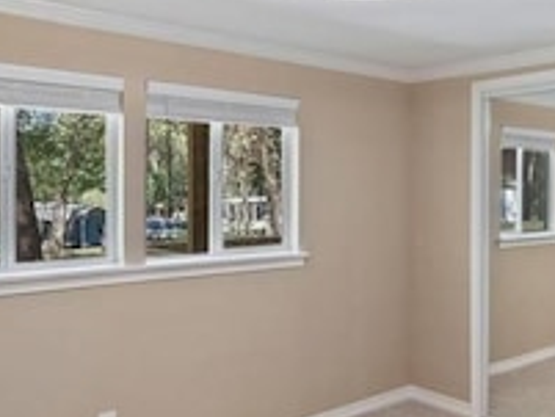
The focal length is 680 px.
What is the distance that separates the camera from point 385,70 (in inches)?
176

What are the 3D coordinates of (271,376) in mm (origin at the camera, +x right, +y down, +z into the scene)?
(17, 965, 4020)

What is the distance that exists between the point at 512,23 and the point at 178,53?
169cm

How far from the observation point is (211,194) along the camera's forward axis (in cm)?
391

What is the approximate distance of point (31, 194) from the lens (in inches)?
135

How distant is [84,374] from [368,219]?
6.28ft

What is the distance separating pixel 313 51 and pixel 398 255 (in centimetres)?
149

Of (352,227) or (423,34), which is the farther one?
(352,227)

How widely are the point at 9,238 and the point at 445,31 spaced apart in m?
2.25

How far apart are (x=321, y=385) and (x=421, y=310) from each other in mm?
880

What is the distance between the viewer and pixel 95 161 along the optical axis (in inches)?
141

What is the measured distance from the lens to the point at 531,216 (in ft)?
15.6

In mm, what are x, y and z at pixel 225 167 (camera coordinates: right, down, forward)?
(-236, -230, 3982)

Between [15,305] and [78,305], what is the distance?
0.86 ft

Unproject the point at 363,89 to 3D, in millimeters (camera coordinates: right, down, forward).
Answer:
(591, -764, 4395)

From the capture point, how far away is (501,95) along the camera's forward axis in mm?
4053

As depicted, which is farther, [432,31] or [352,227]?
[352,227]

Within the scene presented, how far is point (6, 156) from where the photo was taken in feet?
11.0

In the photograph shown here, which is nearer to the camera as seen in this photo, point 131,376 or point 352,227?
point 131,376

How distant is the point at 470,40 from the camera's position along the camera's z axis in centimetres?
357

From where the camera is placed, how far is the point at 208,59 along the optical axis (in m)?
3.78
